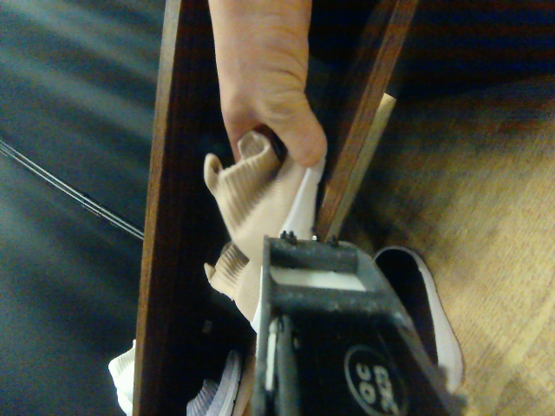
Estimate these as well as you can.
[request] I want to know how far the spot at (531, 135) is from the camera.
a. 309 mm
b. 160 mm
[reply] b
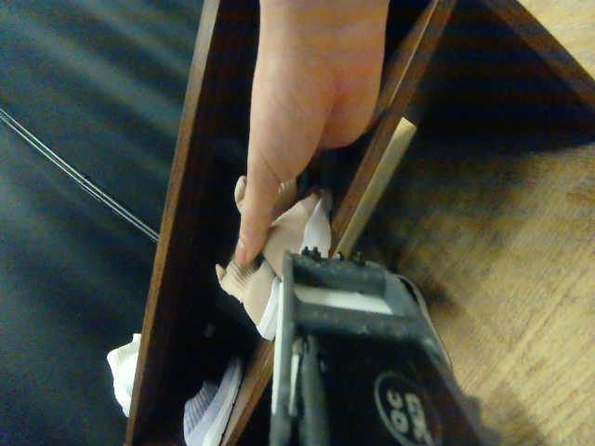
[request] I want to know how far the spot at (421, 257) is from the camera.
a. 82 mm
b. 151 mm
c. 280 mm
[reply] c
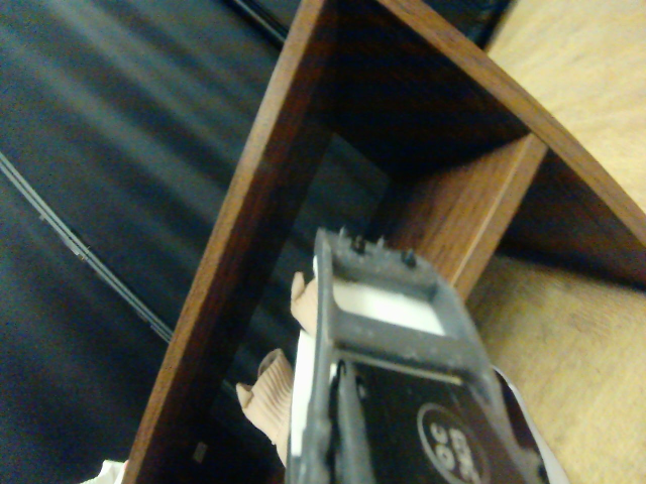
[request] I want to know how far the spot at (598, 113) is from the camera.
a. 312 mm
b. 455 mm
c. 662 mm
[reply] a
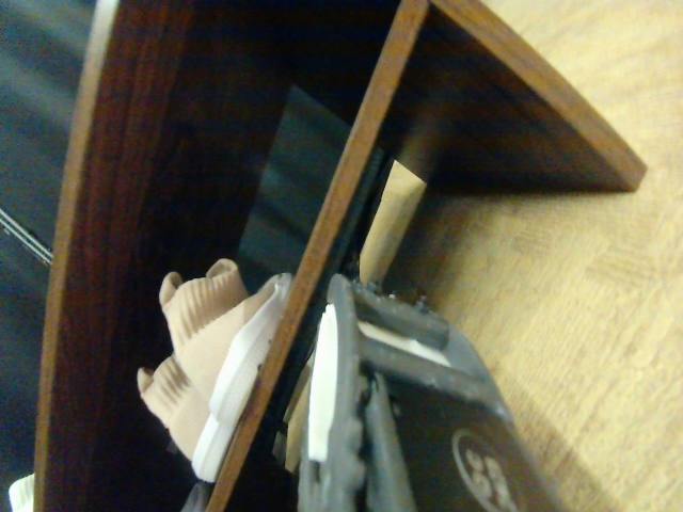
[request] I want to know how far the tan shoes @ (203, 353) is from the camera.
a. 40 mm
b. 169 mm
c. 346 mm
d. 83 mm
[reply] b
